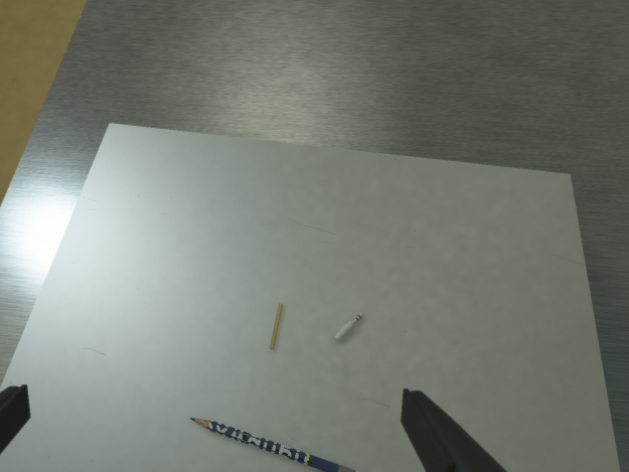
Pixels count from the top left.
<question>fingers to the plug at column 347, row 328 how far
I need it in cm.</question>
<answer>32.1 cm</answer>
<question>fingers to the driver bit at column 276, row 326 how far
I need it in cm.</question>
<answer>31.6 cm</answer>
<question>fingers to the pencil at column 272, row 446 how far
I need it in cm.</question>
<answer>29.7 cm</answer>
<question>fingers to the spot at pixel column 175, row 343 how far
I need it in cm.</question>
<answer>32.5 cm</answer>
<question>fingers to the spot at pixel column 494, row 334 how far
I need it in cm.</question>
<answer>38.4 cm</answer>
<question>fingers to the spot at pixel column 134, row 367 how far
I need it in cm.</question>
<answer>33.2 cm</answer>
